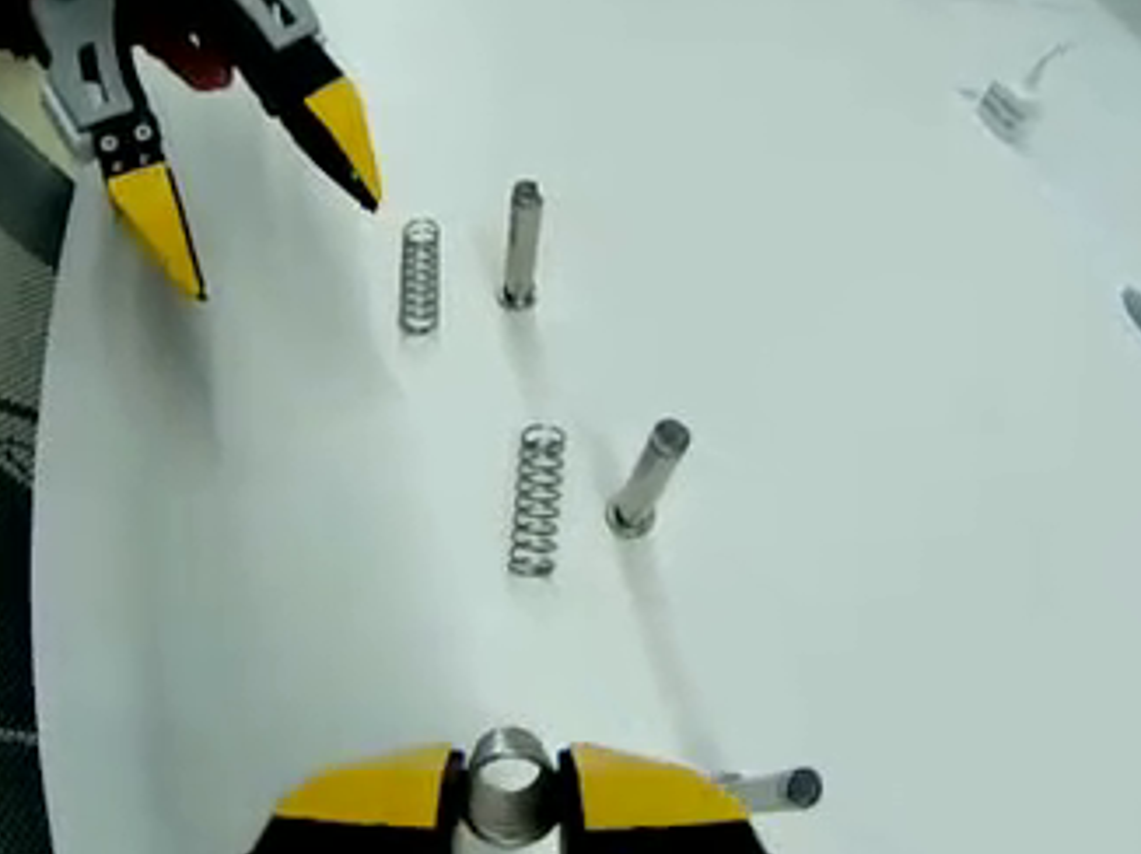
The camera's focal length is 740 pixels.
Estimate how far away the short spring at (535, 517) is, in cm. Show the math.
Real span ≈ 5.3 cm
Edge pixels: (531, 576), (543, 426)
Apparent span = sqrt((543 - 531)^2 + (576 - 426)^2) = 150 px
Distance = focal length * real span / apparent span = 740 * 5.3 / 150 = 26.1 cm
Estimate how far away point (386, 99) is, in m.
0.369
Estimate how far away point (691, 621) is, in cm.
23.3
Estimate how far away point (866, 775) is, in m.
0.205
